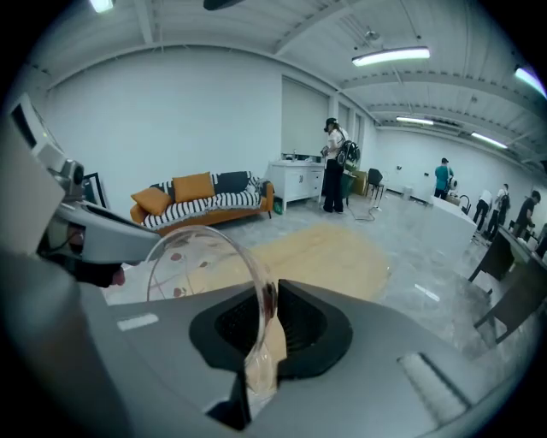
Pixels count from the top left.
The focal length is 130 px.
Is the distance from the camera to the orange sofa at x=205, y=201 greater than the distance to the white counter at x=299, y=175? Return a boolean. Answer: false
When you look at this photo, can you tell me which of the two, the surface at x=277, y=164 or the surface at x=297, y=133, is positioned farther away from the camera that took it? Answer in a sentence. Answer: Of the surface at x=277, y=164 and the surface at x=297, y=133, the camera is farther from the surface at x=297, y=133.
Report the depth value at the surface at x=381, y=157. No need to be exact. Answer in a sentence. Answer: The distance from the camera to the surface at x=381, y=157 is 12 ft.
Find the depth of the surface at x=389, y=192. No need to be exact. Answer in a sentence. Answer: Looking through the camera, the surface at x=389, y=192 is about 13 ft away.
Is the surface at x=189, y=180 nearer the camera than the surface at x=353, y=124 is? Return a boolean. Answer: true
Tell me the distance between the orange sofa at x=205, y=201 and the white counter at x=299, y=175. No need to be exact. Answer in a sentence. Answer: The orange sofa at x=205, y=201 and the white counter at x=299, y=175 sit about 5 ft from each other.
is the camera less than 0.8 ft away from the surface at x=382, y=274
Return a boolean. Answer: false
